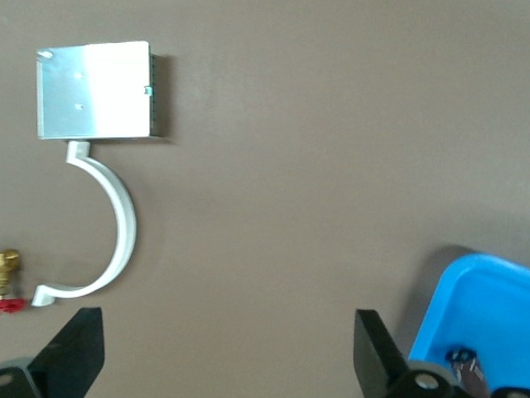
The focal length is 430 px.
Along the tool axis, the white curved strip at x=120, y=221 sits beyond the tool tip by 298 millimetres.
